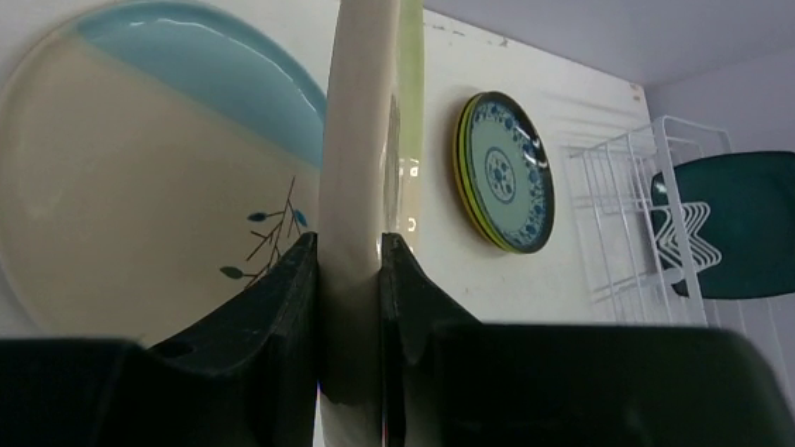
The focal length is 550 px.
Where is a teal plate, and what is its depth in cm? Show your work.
Pixel: (760, 195)
Endpoints: (741, 153), (765, 297)
Size in pixels = √((765 - 741)² + (297 - 153)²) = 146 px
Actual size ≈ 18.6 cm
Distance from the camera = focal length · actual size / size in pixels = 550 · 18.6 / 146 = 70.1 cm
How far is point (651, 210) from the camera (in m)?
0.744
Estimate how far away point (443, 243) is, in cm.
45.2
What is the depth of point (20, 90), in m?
0.246
